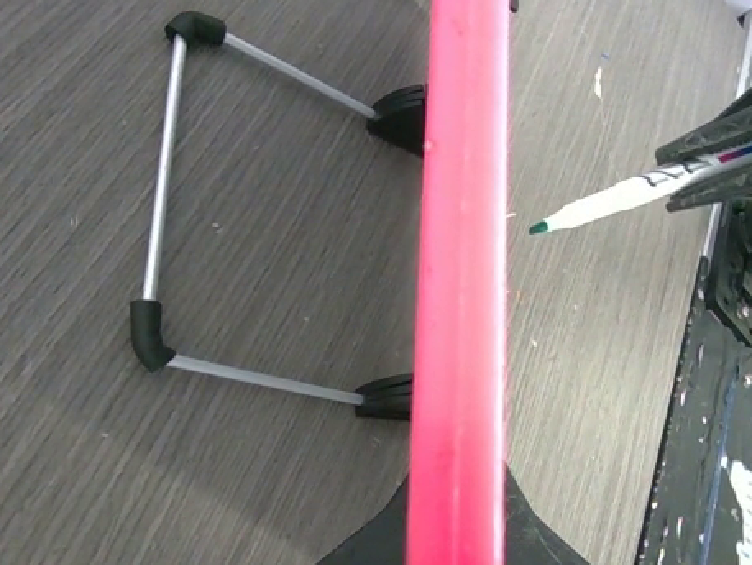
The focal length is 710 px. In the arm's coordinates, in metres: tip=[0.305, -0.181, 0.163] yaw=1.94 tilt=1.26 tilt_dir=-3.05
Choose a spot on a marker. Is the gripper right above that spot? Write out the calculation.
Marker: at (669, 179)
Where the gripper would land: (192, 523)
Error right in the picture ≈ 0.103 m
Error up in the picture ≈ 0.116 m
Picture right, in the arm's axes = (cos(yaw), sin(yaw)) = (cos(1.94), sin(1.94)) = (-0.361, 0.933)
Picture up, in the arm's axes = (-sin(yaw), cos(yaw)) = (-0.933, -0.361)
Move = error right * picture right + error up * picture up = 0.103 * (-0.361, 0.933) + 0.116 * (-0.933, -0.361) = (-0.145, 0.054) m
Goal = tip + move = (0.305, -0.181) + (-0.145, 0.054) = (0.160, -0.127) m
Distance to move = sqrt((-0.145)^2 + 0.054^2) = 0.155 m
Lined up (within 0.02 m)? 0.155 >= 0.02, so no
